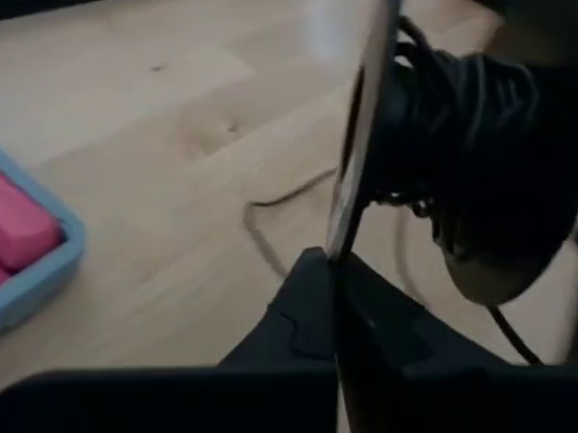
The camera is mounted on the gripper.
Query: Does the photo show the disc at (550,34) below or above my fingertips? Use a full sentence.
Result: In the photo, the disc at (550,34) is above the fingertips.
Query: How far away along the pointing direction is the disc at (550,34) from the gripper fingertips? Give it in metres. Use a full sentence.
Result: For the fingertips to be even with the disc at (550,34), the arm must advance 0.012 metres.
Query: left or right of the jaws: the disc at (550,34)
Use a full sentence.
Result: Compared with the jaws, the disc at (550,34) is off to the right.
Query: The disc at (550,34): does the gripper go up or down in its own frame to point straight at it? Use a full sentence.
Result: In the gripper frame, the vertical direction toward the disc at (550,34) is up.
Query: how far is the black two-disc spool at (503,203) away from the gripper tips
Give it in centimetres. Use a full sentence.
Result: The straight-line distance between the gripper tips and the black two-disc spool at (503,203) is 4.1 centimetres.
